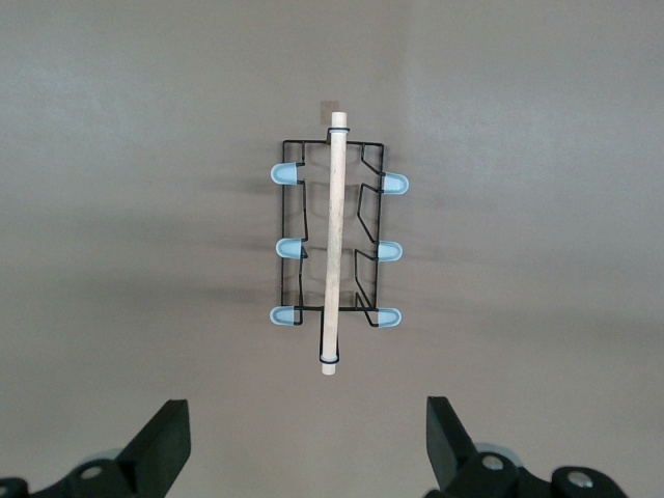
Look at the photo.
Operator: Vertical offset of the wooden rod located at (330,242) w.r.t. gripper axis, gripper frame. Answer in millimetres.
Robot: 54 up
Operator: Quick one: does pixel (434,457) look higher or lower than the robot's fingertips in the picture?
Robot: lower
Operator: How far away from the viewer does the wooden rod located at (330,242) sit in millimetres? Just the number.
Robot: 376
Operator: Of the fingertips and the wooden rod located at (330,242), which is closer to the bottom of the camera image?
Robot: the fingertips
